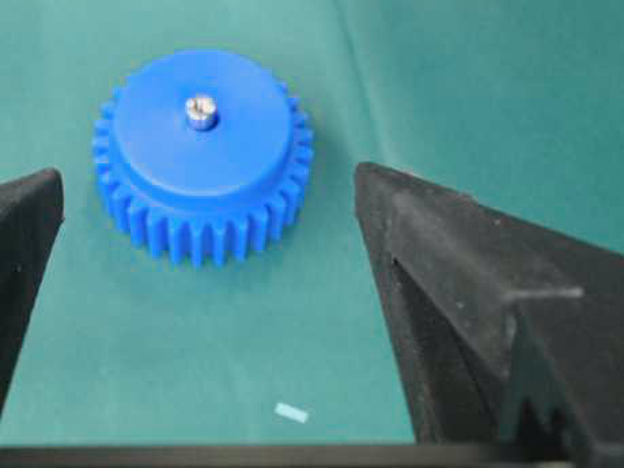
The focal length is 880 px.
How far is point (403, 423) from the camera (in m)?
0.326
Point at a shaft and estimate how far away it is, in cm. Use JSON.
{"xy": [200, 109], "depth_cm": 35.0}
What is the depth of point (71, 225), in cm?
37.3
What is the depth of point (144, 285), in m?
0.359
